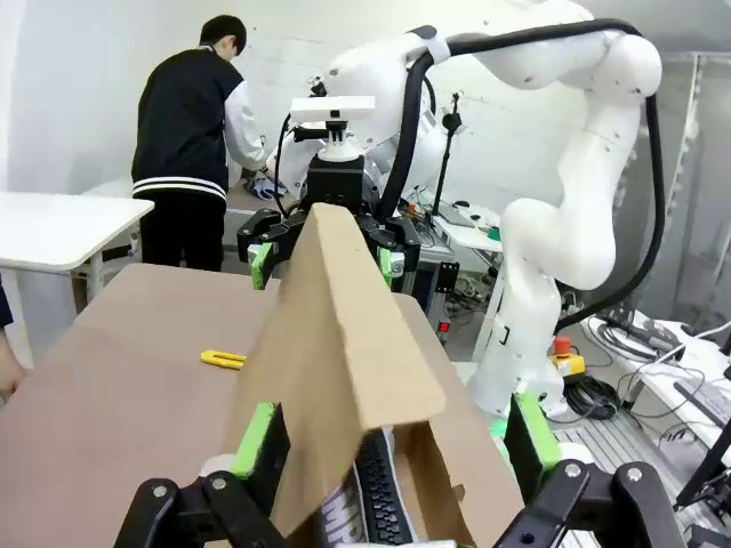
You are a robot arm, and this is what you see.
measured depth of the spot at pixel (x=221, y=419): 0.4 metres.
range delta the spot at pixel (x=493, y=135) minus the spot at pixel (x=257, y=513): 3.1 metres.
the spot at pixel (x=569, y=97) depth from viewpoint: 3.2 metres.
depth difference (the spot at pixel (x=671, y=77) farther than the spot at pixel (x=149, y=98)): 1.1 metres.
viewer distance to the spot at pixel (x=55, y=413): 0.4 metres.
